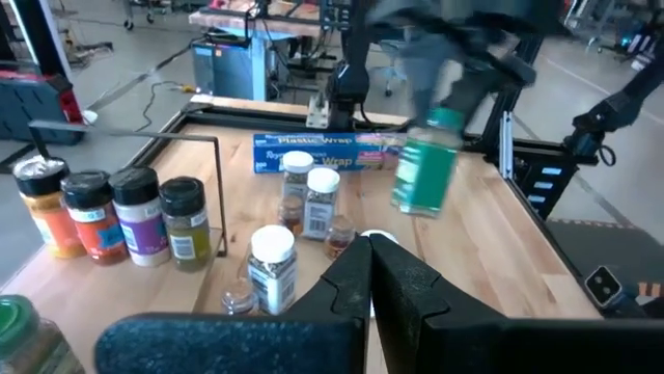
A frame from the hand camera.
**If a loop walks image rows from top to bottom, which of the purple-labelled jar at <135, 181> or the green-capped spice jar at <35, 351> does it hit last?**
the green-capped spice jar

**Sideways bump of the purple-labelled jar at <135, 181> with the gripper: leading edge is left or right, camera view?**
left

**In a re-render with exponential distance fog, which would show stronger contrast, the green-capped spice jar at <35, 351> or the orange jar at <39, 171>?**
the green-capped spice jar

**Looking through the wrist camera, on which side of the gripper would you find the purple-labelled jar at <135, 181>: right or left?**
left

